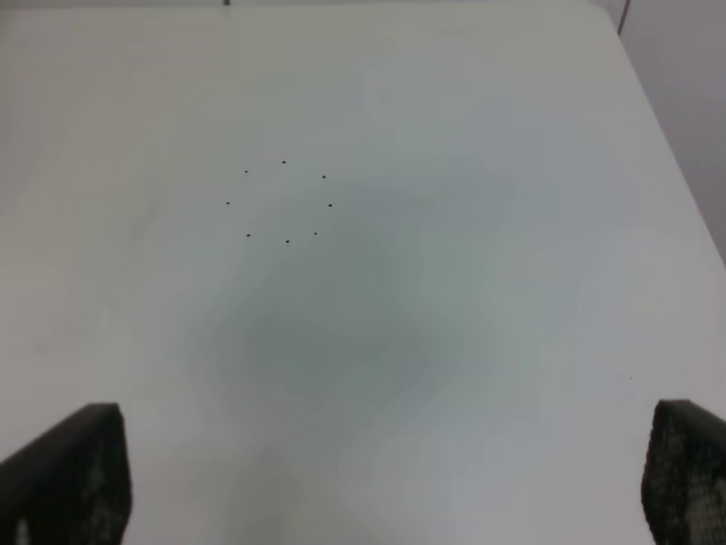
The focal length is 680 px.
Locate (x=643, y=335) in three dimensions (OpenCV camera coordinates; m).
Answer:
(0.171, 0.035, 0.416)

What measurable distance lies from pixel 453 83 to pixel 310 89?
0.400 feet

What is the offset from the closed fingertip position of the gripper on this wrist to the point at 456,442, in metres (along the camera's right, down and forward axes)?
(0.048, 0.059, 0.253)

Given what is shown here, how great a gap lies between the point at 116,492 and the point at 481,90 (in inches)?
20.60

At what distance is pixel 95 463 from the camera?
105 millimetres

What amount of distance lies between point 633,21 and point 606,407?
469mm

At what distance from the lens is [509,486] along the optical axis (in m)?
0.357

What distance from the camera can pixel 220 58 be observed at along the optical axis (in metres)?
0.612

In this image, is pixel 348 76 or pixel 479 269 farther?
pixel 348 76

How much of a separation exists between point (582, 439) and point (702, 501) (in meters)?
0.284

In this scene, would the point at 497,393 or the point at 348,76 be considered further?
the point at 348,76

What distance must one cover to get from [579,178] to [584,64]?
153 millimetres

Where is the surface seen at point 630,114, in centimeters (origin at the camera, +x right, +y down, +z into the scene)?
(21.7, -13.1, 55.6)

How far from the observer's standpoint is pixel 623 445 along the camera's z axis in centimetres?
36.9

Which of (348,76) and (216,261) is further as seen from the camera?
(348,76)

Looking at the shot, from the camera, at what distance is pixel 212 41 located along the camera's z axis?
0.630 m

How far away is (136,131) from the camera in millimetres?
545

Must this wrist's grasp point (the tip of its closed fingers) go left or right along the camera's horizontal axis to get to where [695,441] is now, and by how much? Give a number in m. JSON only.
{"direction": "right", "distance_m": 0.046}

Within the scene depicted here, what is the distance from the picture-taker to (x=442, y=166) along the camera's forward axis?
51.7 cm

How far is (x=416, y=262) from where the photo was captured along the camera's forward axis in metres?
0.455

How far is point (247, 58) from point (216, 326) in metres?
0.295

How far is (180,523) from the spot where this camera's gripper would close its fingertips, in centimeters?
26.3

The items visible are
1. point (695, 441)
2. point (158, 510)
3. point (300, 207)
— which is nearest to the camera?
point (695, 441)

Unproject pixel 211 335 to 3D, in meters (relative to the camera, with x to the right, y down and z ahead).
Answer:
(-0.091, 0.036, 0.417)

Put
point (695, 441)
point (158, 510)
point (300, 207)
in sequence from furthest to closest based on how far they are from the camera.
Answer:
point (300, 207), point (158, 510), point (695, 441)

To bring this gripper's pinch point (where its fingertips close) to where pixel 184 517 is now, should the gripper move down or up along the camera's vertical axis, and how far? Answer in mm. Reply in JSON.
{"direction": "down", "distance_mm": 91}

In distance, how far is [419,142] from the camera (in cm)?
53.5
